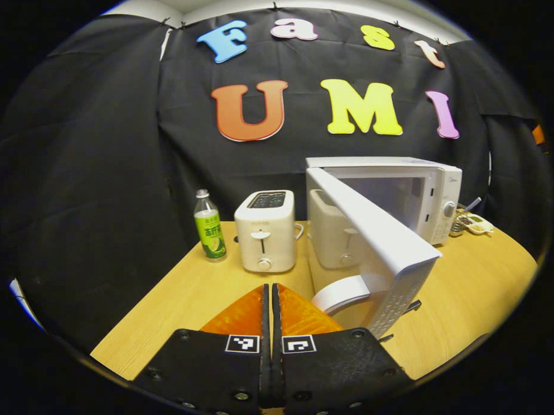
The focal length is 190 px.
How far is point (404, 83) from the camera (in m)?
0.580
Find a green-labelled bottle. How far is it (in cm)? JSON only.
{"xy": [209, 226], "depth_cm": 42.3}
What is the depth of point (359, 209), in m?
0.154
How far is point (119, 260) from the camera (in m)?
0.514
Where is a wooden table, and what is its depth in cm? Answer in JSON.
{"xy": [181, 300], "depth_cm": 29.7}
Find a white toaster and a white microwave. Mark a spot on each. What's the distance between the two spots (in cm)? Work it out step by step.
White toaster: at (266, 228), depth ≈ 36.5 cm
White microwave: at (421, 187), depth ≈ 36.2 cm
Offset across the image ≈ 37.8 cm
Depth offset = 36.5 − 36.2 = 0.3 cm
Total distance = √(offset across the image² + depth offset²) = √(37.8² + 0.3²) = 37.8 cm
